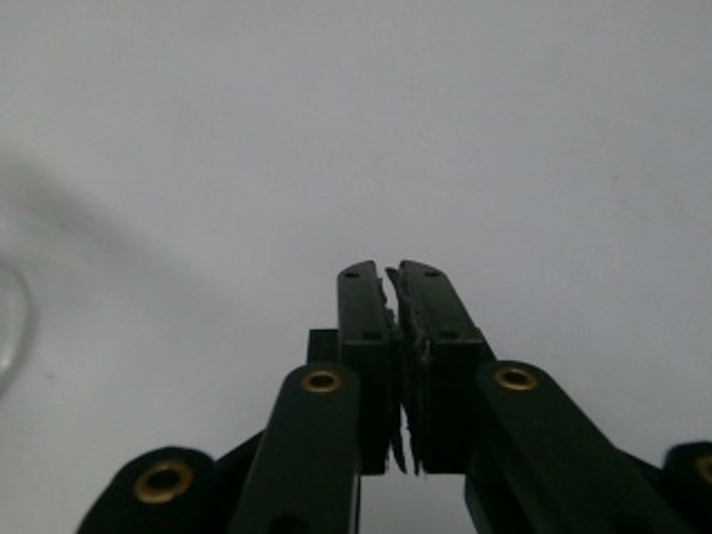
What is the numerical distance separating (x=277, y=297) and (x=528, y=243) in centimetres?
9.2

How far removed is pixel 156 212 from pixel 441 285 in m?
0.135

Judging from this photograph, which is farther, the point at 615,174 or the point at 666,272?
the point at 615,174

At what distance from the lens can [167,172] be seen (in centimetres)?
19.7

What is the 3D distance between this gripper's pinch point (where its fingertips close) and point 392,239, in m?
0.067

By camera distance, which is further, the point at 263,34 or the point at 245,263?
the point at 263,34

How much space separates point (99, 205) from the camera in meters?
0.187

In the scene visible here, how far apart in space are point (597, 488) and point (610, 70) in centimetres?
23.8

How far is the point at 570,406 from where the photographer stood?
0.062 meters

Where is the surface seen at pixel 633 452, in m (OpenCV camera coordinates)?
(0.076, 0.051, 0.134)

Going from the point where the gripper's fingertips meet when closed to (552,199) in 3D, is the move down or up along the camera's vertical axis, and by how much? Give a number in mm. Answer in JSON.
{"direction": "up", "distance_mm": 33}

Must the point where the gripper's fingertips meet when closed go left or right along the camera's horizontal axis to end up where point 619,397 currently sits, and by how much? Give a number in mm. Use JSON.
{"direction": "right", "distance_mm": 72}

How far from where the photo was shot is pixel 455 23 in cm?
25.5

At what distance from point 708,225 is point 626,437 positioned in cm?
9.4

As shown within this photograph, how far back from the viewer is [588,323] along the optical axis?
0.158m

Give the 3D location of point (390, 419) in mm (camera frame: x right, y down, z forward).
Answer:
(5, 23, 75)

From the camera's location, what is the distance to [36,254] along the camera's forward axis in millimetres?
175

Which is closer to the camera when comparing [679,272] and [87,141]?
[679,272]

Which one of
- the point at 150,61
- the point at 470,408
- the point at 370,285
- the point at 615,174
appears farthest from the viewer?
the point at 150,61

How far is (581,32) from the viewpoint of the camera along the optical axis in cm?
25.0

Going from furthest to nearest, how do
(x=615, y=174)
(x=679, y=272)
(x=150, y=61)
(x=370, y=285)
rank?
(x=150, y=61), (x=615, y=174), (x=679, y=272), (x=370, y=285)

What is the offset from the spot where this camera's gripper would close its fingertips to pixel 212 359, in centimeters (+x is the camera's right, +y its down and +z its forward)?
(-5.2, 2.3, 4.0)

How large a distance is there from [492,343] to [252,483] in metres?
0.115

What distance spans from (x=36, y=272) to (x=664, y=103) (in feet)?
0.883

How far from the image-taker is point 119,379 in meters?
0.149

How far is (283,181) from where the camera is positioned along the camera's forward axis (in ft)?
0.636

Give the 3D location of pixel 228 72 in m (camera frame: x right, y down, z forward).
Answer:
(-0.062, -0.095, 0.233)
